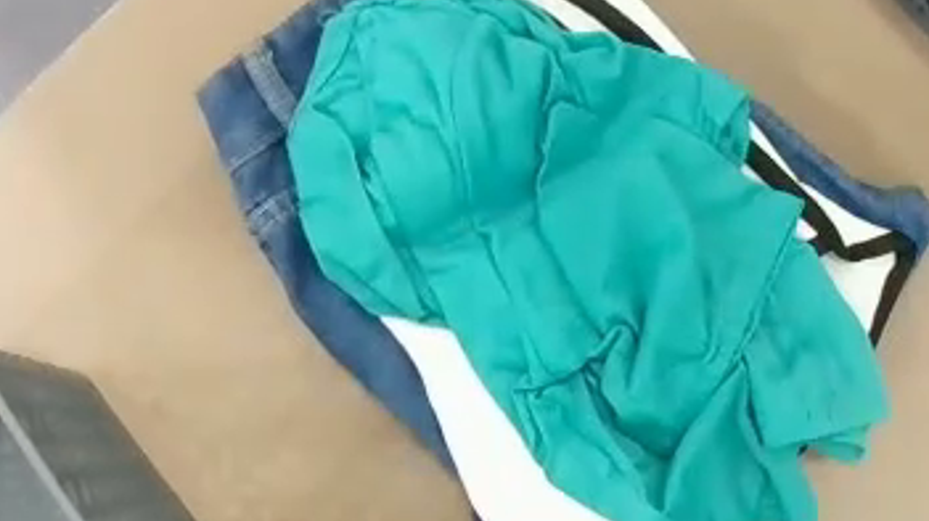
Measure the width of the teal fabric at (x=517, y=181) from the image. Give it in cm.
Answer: 16.3 centimetres
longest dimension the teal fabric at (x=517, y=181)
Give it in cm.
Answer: 27.4 centimetres
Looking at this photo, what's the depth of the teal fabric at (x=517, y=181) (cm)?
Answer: 39.5 centimetres
